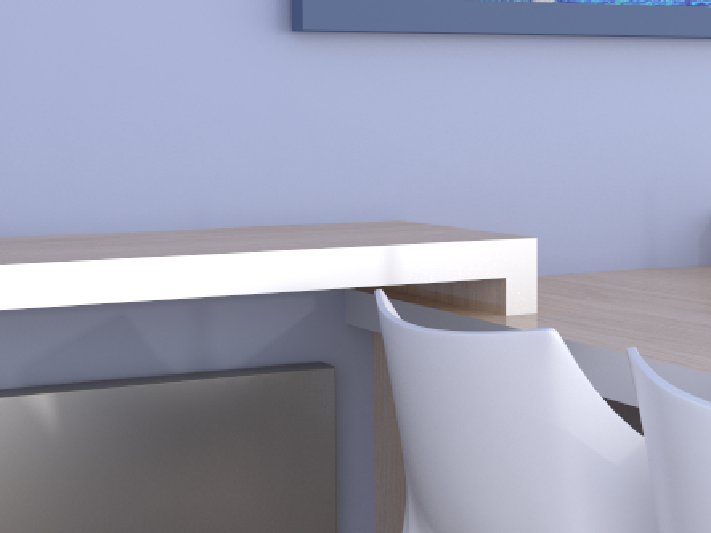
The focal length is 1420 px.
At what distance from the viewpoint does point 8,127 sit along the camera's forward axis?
2363mm

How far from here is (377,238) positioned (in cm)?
231

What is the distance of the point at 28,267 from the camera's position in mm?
1938

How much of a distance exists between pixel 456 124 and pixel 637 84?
0.44m

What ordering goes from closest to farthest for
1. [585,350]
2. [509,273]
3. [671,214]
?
[585,350] < [509,273] < [671,214]

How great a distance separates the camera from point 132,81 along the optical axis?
2.45 meters

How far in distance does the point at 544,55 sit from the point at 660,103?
30 cm

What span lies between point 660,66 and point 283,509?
1.20m

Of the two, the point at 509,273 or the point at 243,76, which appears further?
the point at 243,76

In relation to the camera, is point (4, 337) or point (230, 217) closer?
point (4, 337)

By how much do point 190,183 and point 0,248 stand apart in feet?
1.45

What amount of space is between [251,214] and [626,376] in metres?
0.89

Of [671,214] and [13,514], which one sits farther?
[671,214]

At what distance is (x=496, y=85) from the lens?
9.13 feet

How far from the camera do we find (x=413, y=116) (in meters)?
2.71

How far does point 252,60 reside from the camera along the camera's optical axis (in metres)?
2.55

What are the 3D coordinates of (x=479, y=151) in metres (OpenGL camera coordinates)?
(0.24, 0.22, -2.78)

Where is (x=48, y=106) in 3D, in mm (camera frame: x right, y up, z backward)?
(-522, 272, -2392)

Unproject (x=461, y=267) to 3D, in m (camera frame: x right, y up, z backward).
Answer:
(0.17, 0.00, -2.25)

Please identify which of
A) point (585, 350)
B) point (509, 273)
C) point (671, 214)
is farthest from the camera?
point (671, 214)

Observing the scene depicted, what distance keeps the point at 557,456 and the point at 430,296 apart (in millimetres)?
840

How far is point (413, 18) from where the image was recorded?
2.61 meters

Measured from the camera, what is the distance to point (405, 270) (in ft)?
7.23
